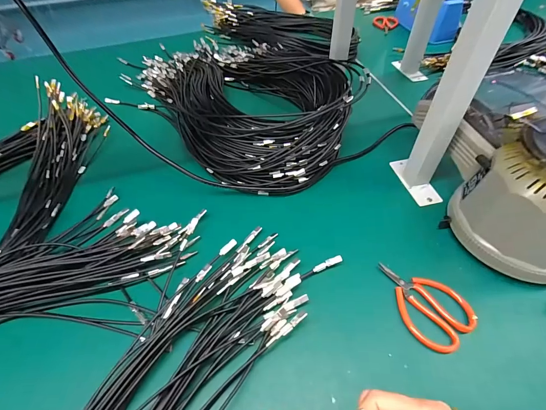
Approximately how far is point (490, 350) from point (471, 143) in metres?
0.25

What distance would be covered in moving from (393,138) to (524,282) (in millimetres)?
290

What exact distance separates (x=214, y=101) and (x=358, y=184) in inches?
10.63

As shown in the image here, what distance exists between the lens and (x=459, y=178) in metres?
0.44

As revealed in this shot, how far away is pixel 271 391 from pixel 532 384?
0.26 metres

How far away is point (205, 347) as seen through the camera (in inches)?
13.01

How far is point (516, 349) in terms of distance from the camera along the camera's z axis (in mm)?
326

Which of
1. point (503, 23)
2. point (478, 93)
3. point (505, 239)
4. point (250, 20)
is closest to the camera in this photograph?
point (503, 23)

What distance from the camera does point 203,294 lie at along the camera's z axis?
0.36 metres

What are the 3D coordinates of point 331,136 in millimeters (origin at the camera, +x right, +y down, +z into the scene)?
(91, -106, 472)

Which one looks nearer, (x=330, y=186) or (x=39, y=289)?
(x=39, y=289)

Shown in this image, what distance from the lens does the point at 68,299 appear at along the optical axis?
0.39 metres

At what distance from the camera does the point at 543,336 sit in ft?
1.11

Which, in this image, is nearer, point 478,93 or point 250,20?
point 478,93

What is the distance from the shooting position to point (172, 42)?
2.785 ft

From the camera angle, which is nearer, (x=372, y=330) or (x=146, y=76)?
(x=372, y=330)

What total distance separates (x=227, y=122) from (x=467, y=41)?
31.9 cm

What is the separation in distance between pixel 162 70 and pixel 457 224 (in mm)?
689

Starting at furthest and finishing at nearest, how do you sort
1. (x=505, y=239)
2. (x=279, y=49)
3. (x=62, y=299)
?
(x=279, y=49)
(x=62, y=299)
(x=505, y=239)

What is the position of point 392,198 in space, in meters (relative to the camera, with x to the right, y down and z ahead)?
(0.180, -0.010, 0.460)

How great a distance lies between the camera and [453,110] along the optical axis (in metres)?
0.37

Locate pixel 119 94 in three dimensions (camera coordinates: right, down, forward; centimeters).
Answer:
(-36.2, -26.0, 71.6)

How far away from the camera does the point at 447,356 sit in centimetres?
32.3
